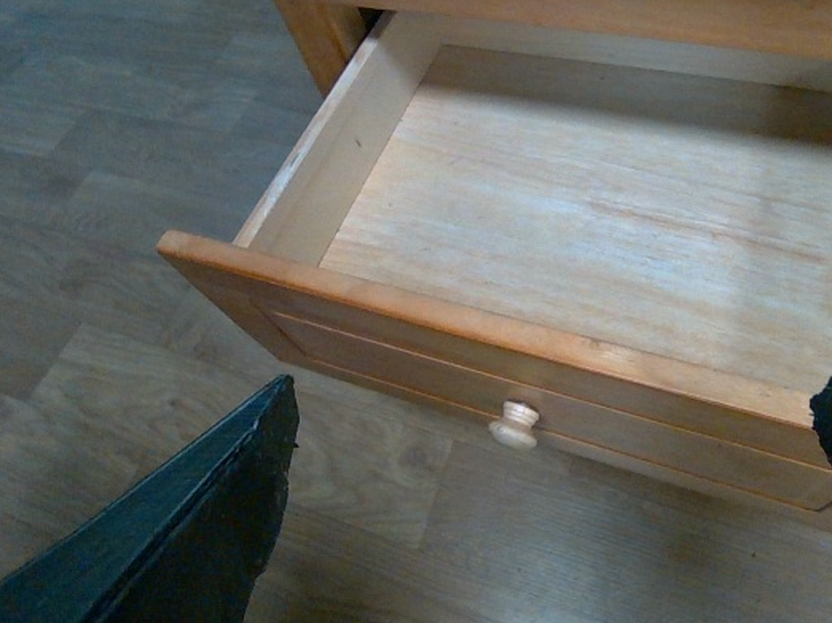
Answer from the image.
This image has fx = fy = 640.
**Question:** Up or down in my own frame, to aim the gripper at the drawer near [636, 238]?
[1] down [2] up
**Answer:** [1] down

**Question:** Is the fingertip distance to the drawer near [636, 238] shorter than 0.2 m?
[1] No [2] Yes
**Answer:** [1] No

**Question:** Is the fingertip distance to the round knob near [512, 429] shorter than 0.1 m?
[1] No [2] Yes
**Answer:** [1] No

